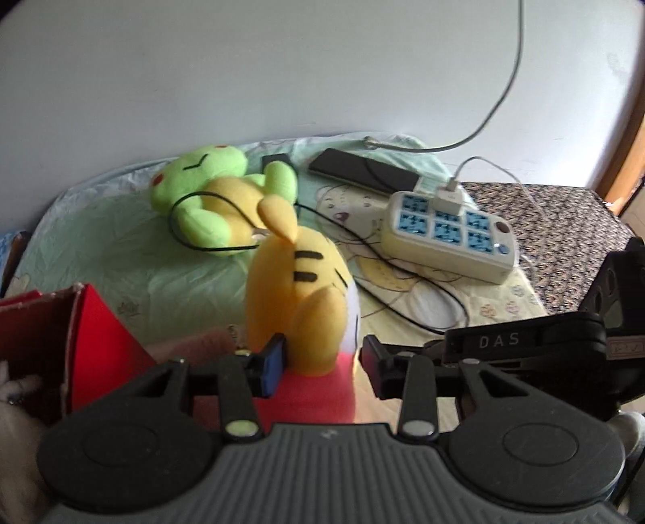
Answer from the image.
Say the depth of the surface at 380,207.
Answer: 390 millimetres.
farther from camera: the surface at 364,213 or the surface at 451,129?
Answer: The surface at 451,129.
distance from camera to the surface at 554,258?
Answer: 528 millimetres.
